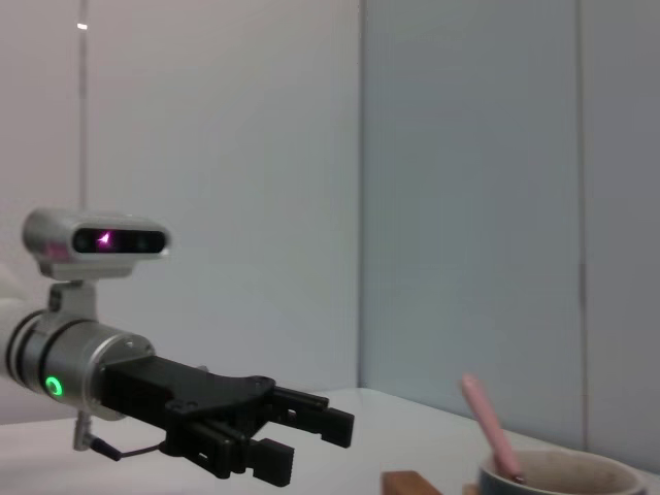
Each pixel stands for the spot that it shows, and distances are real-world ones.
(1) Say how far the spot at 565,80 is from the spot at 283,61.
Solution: 41.9 cm.
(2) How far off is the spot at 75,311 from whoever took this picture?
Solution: 42.5 cm.
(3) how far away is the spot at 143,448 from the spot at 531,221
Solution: 49.3 cm.
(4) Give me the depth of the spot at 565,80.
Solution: 70.3 cm.
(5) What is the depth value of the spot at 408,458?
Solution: 62.6 cm.
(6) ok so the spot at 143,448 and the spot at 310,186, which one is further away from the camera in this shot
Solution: The spot at 310,186.
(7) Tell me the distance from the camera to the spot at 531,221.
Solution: 73.7 cm.
